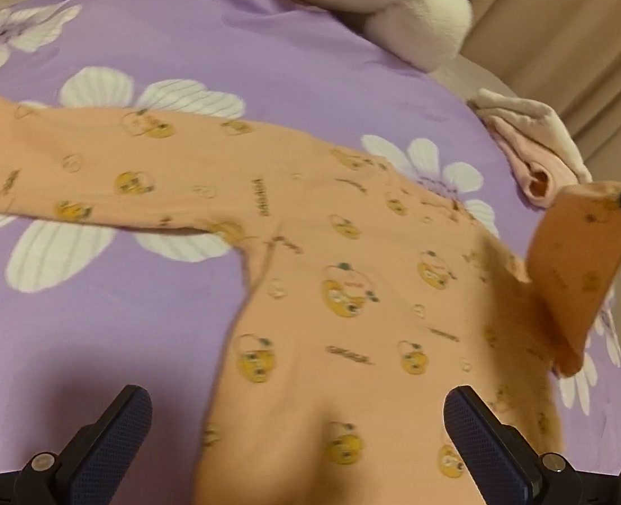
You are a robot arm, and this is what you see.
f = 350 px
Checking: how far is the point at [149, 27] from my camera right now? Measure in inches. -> 12.2in
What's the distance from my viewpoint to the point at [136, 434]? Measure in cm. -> 8.6cm
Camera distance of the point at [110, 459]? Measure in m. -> 0.069m
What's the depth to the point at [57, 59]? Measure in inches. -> 9.4in
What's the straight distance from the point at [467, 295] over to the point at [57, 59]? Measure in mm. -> 467mm
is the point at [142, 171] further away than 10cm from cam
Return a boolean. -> true
